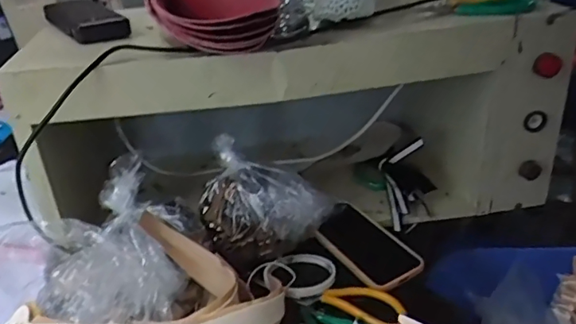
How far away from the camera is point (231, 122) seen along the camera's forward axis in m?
0.83

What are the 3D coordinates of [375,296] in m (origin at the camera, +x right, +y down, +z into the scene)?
(0.099, 0.153, 0.587)

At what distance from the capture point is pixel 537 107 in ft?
2.13

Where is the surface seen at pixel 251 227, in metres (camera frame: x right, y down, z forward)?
(-0.044, 0.080, 0.629)

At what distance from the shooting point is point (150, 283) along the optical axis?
514mm

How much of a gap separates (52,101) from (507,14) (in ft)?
1.73

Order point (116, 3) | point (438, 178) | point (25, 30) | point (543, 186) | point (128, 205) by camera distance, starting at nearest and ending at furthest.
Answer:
point (128, 205)
point (543, 186)
point (438, 178)
point (25, 30)
point (116, 3)

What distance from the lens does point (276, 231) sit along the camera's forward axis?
639mm

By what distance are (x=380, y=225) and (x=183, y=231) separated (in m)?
0.26

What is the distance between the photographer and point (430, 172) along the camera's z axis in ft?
2.80

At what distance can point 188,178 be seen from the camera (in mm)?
853

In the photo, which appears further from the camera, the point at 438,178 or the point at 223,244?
the point at 438,178

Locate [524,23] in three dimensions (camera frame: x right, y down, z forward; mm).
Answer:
(275, -162, 603)

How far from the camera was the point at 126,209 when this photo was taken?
629mm

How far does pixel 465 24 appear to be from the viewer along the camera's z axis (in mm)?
590

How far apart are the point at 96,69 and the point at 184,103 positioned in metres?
0.10

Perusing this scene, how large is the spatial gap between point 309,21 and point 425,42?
15.6 cm

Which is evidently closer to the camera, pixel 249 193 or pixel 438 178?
pixel 249 193

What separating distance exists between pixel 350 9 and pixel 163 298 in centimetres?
39.1

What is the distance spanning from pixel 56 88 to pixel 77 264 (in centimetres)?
20.3

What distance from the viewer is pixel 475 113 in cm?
72.7

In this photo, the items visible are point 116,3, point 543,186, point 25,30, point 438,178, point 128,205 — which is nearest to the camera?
point 128,205

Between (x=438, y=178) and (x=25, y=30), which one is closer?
(x=438, y=178)
